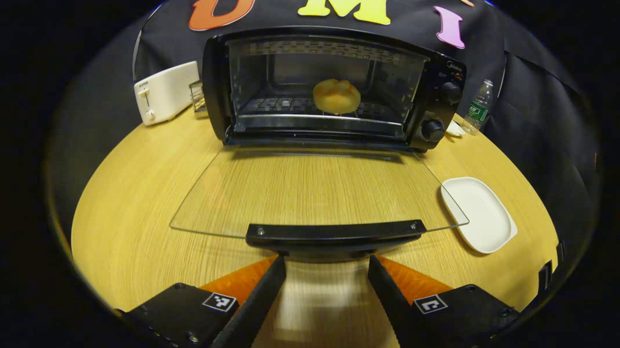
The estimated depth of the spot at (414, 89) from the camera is 7.0 inches.
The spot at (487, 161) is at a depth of 9.8 inches.
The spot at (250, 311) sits 2.6 inches from the camera.
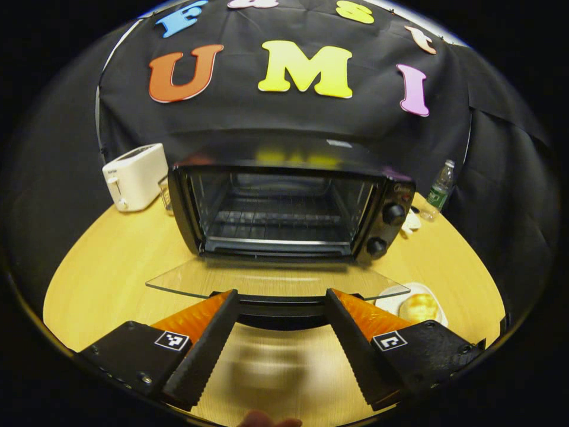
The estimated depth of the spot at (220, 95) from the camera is 19.0 inches.
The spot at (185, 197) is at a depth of 8.6 inches.
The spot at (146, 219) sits 14.7 inches from the camera.
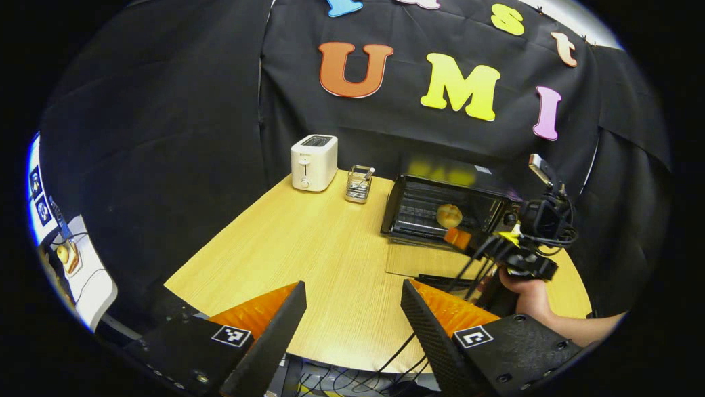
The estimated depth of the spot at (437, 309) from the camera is 3.9 inches.
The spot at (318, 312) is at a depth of 12.5 inches.
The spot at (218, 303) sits 11.3 inches from the camera.
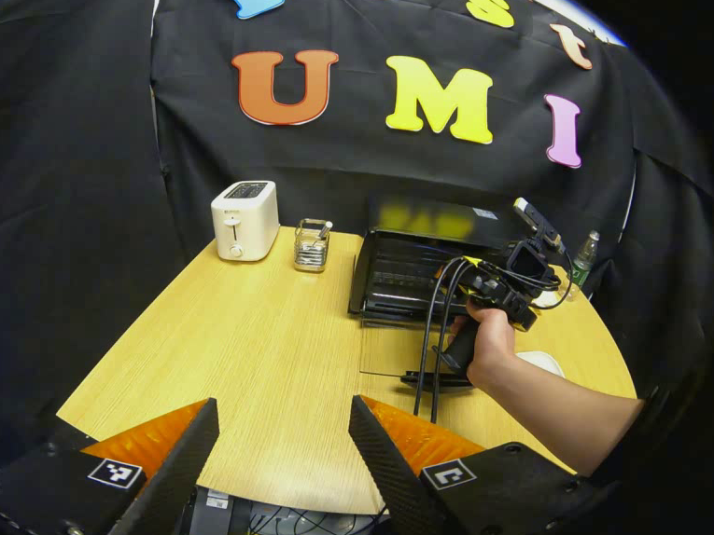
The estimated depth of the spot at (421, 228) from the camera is 17.6 inches.
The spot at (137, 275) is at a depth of 28.0 inches.
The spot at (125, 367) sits 12.5 inches from the camera.
